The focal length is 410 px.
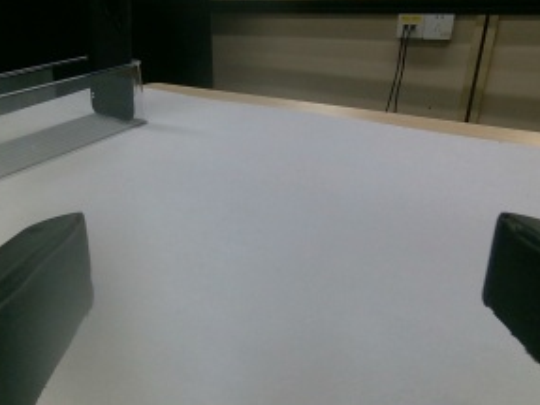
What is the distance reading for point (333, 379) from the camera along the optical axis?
0.590ft

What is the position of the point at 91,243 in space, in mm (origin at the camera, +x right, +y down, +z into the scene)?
(-122, 28, 272)

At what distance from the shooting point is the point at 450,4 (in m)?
1.17

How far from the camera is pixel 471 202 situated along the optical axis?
0.31 metres

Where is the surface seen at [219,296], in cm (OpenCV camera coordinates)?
(-2.8, 5.2, 22.7)

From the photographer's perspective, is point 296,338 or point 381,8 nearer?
point 296,338

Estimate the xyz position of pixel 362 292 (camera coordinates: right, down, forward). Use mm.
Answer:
(50, 49, 226)

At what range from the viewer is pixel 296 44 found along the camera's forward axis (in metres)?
1.60

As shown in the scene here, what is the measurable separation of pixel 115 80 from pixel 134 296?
11.54 inches

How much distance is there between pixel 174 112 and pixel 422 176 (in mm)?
322

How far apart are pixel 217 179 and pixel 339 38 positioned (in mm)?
1342

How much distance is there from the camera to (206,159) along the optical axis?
1.280 feet

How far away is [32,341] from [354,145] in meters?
0.37

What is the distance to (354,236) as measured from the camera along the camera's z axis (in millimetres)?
274

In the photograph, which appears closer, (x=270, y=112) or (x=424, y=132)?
(x=424, y=132)

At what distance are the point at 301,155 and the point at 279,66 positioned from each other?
138.3cm

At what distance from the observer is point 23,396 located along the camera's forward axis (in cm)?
6.5

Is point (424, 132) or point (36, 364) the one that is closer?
point (36, 364)

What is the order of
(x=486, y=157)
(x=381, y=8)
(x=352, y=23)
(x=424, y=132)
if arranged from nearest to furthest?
(x=486, y=157)
(x=424, y=132)
(x=381, y=8)
(x=352, y=23)

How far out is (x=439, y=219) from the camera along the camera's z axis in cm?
28.7

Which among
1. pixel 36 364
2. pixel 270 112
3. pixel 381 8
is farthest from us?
pixel 381 8

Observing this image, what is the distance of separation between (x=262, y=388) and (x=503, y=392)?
0.327 feet

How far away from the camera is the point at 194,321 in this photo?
0.21 meters
